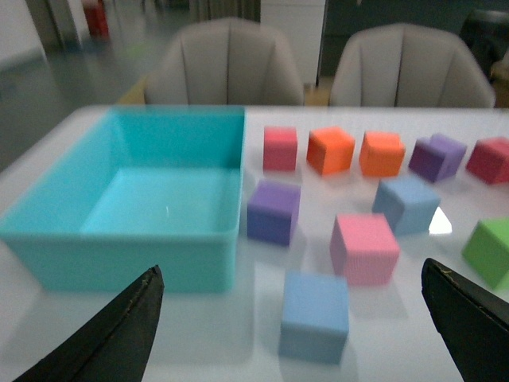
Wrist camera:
required jaw opening for the pink cube @ (280, 139) - 2.2 in
closest between the pink cube @ (280, 139) and the purple cube @ (274, 202) - The purple cube
distance the pink cube @ (280, 139) to the purple cube @ (274, 202) - 7.1 in
